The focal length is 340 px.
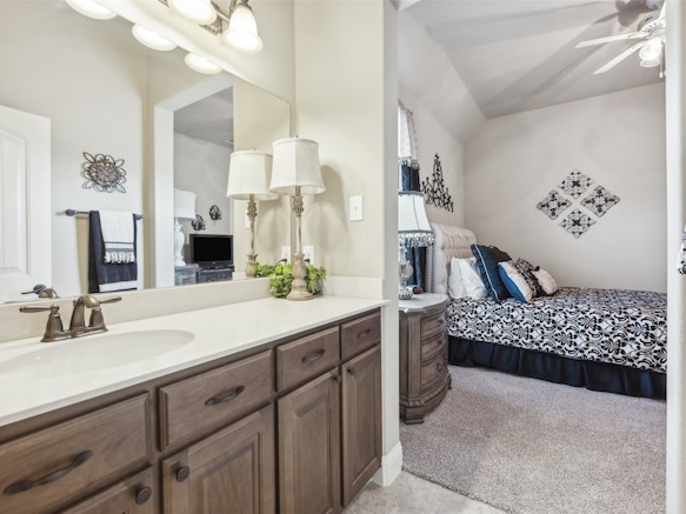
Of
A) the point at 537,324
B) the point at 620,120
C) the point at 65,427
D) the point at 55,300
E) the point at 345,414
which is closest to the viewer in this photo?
the point at 65,427

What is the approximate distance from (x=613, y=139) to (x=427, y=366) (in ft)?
12.9

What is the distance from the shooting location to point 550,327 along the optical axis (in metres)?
2.83

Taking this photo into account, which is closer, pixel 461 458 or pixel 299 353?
pixel 299 353

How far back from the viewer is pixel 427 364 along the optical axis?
7.46ft

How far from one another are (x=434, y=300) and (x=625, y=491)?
1.32 metres

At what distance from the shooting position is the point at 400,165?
312cm

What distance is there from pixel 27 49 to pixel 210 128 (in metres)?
0.66

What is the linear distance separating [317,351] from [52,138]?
3.64 feet

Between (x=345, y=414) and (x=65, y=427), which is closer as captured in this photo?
(x=65, y=427)

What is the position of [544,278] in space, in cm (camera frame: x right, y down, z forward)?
(205, 22, 357)

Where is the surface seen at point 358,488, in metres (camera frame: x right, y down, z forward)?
(0.06, 0.96, 1.42)

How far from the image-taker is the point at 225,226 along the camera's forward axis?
1681 millimetres

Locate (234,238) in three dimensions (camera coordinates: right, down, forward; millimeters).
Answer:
(-554, -96, 1726)

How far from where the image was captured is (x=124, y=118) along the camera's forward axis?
1.25 m

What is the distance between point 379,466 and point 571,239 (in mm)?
4110

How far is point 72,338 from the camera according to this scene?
0.96 meters

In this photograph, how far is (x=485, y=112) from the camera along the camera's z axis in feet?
15.2

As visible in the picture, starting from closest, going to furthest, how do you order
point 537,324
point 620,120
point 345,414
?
point 345,414
point 537,324
point 620,120

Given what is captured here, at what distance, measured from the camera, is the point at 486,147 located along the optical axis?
16.1ft

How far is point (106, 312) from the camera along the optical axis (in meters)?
1.14

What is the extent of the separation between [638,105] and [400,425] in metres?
4.56

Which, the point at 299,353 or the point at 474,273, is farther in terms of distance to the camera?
the point at 474,273
